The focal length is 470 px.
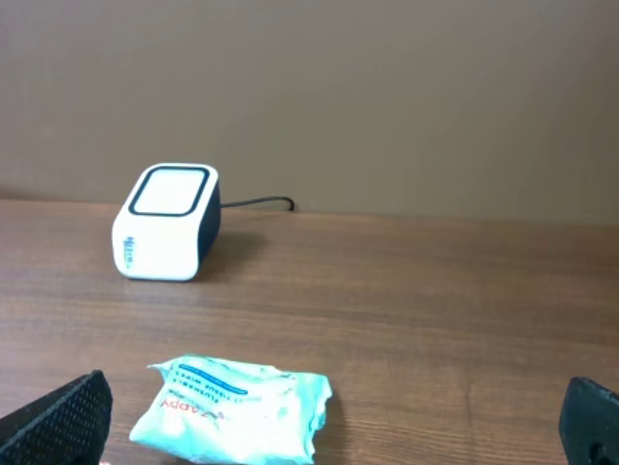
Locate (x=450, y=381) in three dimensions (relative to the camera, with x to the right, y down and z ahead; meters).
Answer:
(0.107, 0.113, 0.349)

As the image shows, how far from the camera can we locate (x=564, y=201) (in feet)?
1.907

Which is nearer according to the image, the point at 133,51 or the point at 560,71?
the point at 560,71

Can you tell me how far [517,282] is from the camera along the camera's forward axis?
47.1cm

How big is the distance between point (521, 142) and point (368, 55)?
0.702 ft

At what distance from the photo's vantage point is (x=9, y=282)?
0.498m

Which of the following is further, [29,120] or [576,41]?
[29,120]

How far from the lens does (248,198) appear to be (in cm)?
65.1

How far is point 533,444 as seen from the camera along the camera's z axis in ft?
0.974

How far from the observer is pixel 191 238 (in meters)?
0.471

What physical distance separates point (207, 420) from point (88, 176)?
49.9 centimetres

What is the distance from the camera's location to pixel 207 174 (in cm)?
53.2

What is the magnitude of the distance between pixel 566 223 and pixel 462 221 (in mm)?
136

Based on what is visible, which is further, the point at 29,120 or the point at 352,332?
the point at 29,120

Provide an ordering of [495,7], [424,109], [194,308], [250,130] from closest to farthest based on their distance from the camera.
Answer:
[194,308] → [495,7] → [424,109] → [250,130]

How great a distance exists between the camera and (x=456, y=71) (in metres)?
0.532

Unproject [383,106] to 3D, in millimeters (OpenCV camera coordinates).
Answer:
(90, -154, 564)

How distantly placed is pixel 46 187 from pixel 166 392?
51.8 cm

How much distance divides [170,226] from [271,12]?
27.0cm

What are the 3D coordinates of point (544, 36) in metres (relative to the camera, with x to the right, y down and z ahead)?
(0.262, -0.217, 0.500)

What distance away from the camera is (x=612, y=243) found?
0.540 metres

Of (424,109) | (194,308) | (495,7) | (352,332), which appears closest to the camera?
(352,332)

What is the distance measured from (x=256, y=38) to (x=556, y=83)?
35.3 centimetres
